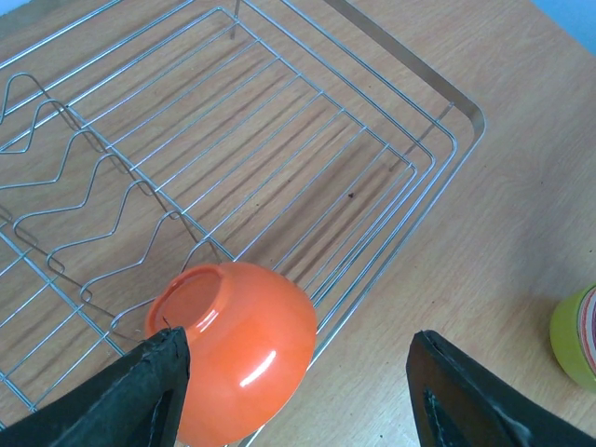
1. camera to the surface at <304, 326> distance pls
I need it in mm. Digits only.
215
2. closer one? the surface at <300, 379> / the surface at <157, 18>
surface at <300, 379>
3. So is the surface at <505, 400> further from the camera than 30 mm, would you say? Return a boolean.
True
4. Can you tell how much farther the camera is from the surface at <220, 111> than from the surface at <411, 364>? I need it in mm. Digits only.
287
